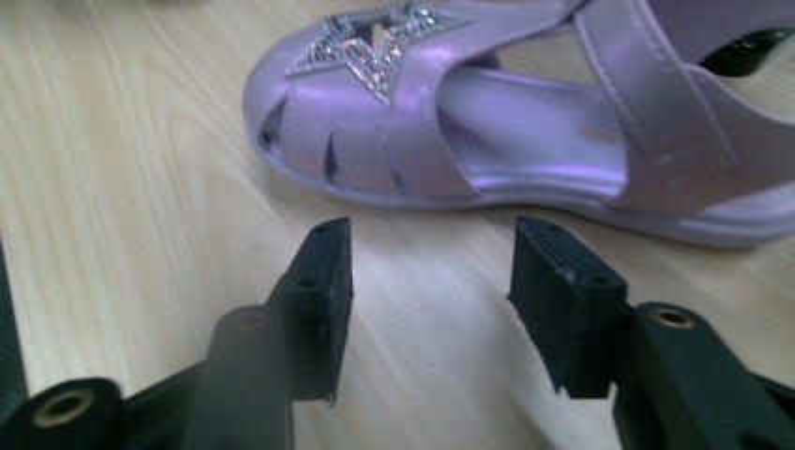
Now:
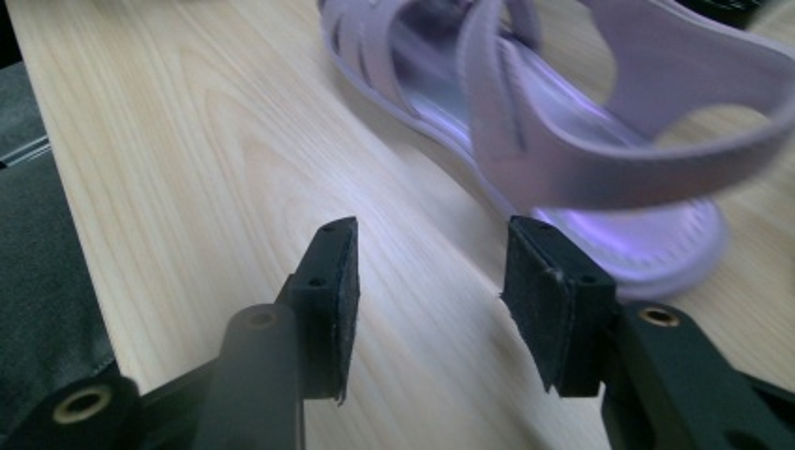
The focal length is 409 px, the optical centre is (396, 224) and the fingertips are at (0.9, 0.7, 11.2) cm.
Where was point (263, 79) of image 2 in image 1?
[233, 101]
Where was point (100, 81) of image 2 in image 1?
[52, 95]
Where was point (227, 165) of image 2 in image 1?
[187, 202]
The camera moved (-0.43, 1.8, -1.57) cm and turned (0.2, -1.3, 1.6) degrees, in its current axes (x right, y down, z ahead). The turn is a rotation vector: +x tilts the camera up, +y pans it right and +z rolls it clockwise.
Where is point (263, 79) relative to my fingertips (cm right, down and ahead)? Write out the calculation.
Match in image 1: (233, 101)
Lens distortion: small
With the camera's turn undone = (233, 101) rotated by (-0.2, 1.3, -1.6) degrees = (241, 108)
Shift in y = 108 - 79 = 29 px
Pixels from centre = 108 - 224 = -116 px
Depth = (focal length × move down - pixels from centre × move ahead) / shift = (409 × 1.8 - (-116) × (-1.57)) / 29 = (736.2 - 182.12) / 29 = 554.08 / 29 = 19.1 cm
Right of the camera = (x - centre x) × depth / focal length = (263 - 396) × 19.1 / 409 = -6.2 cm
Down from the camera = (y - centre y) × depth / focal length = (79 - 224) × 19.1 / 409 = -6.8 cm
From the fingertips = (right, down, depth) - fingertips = (-6.2, -6.8, 19.1) - (0.9, 0.7, 11.2) = (-7.1, -7.5, 7.9) cm
Would the fingertips close on that exact spot? no
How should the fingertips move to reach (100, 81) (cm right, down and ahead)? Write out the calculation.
Match in image 1: (52, 95)
Lens distortion: small
With the camera's turn undone = (52, 95) rotated by (-0.2, 1.3, -1.6) degrees = (65, 108)
Shift in x = 65 - 100 = -35 px
Pixels from centre = 65 - 396 = -331 px
Depth = (focal length × move right - pixels from centre × move ahead) / shift = (409 × (-0.43) - (-331) × (-1.57)) / (-35) = (-175.87 - 519.67) / (-35) = -695.54 / (-35) = 19.9 cm
Right of the camera ≈ -14.6 cm
Down from the camera ≈ -7.0 cm
From the fingertips = (right, down, depth) - fingertips = (-14.6, -7.0, 19.9) - (0.9, 0.7, 11.2) = (-15.5, -7.7, 8.7) cm
Would the fingertips close on that exact spot? no
